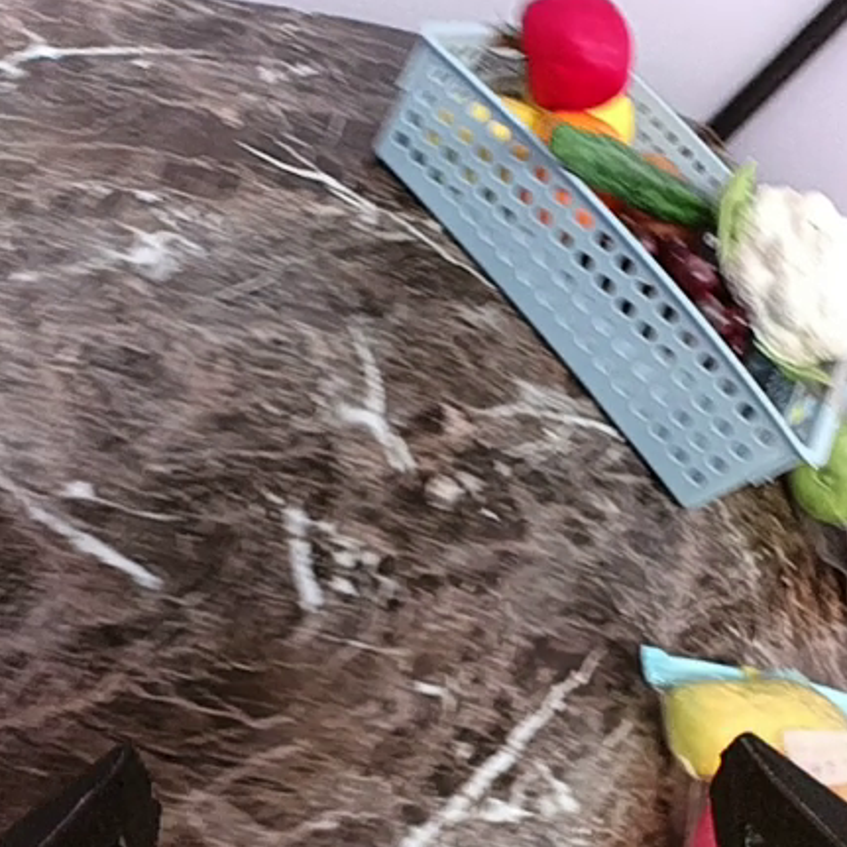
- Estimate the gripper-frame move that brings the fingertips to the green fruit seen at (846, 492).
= 25.9 cm to the right, 9.4 cm down, 25.3 cm forward
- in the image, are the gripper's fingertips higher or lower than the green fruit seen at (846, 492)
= lower
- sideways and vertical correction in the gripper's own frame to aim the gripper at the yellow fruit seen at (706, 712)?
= 11.5 cm to the right, 11.9 cm down
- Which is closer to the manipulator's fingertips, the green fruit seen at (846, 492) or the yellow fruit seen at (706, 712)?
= yellow fruit
